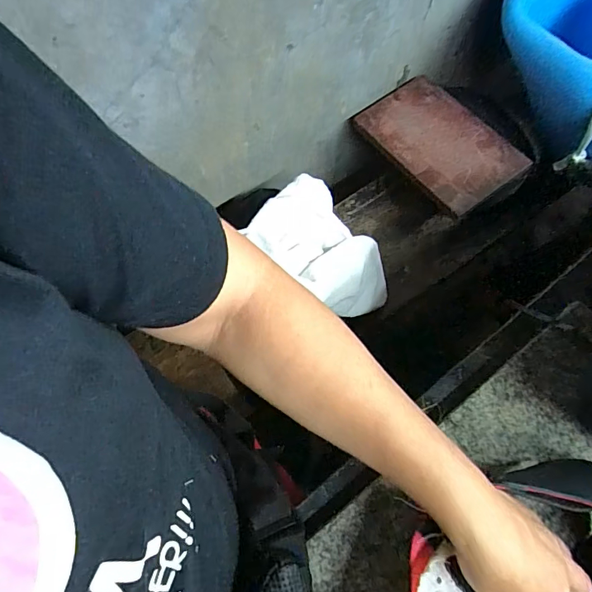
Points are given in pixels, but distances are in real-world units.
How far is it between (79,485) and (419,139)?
78.5 centimetres

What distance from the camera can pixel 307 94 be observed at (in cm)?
71.9

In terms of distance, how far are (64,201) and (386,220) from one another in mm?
729

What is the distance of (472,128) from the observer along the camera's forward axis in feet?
2.609

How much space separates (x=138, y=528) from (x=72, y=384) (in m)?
0.084

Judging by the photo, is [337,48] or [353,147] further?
[353,147]

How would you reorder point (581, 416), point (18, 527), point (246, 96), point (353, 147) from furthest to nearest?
point (353, 147) → point (246, 96) → point (581, 416) → point (18, 527)

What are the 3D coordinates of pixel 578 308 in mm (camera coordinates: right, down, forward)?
(299, 13, 459)

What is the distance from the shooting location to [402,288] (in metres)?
0.797

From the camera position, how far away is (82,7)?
433 millimetres

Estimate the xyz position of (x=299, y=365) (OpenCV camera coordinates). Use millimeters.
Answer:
(2, 44, 272)

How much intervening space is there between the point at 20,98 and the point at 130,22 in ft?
1.356

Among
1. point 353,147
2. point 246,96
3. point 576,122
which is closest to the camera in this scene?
point 246,96

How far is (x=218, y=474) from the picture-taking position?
324 mm

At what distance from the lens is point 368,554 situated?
1.218 ft

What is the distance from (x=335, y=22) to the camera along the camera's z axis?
0.638 meters

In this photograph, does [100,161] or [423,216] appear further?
[423,216]

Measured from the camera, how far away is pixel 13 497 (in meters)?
0.147

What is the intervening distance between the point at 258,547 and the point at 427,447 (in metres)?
0.154

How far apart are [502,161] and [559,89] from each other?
141 mm

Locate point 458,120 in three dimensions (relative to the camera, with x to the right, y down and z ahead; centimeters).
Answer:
(30.1, -32.5, 80.6)

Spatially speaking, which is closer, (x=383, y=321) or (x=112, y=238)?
(x=112, y=238)

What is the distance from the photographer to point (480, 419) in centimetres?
41.6
